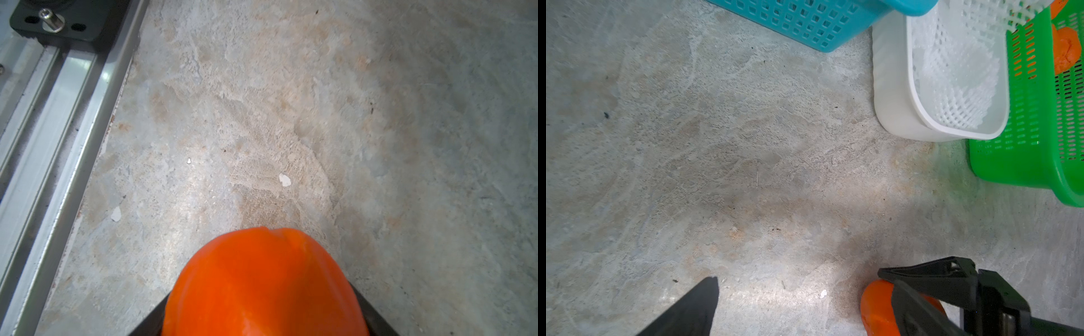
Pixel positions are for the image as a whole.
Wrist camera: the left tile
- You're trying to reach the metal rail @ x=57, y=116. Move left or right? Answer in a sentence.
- From the hand's current position, the metal rail @ x=57, y=116 is to the left.
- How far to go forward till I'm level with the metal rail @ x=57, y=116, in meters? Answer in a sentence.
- For the fingertips to be even with the metal rail @ x=57, y=116, the arm must advance 0.080 meters.
